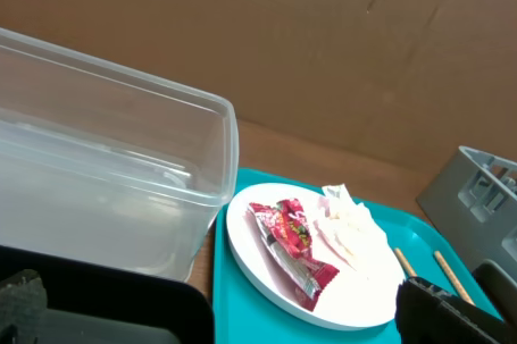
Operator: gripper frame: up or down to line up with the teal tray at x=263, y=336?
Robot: down
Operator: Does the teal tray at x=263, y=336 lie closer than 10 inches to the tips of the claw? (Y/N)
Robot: Y
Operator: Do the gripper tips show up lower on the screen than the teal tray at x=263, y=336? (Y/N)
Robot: N
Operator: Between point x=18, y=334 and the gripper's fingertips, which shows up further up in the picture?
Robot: the gripper's fingertips
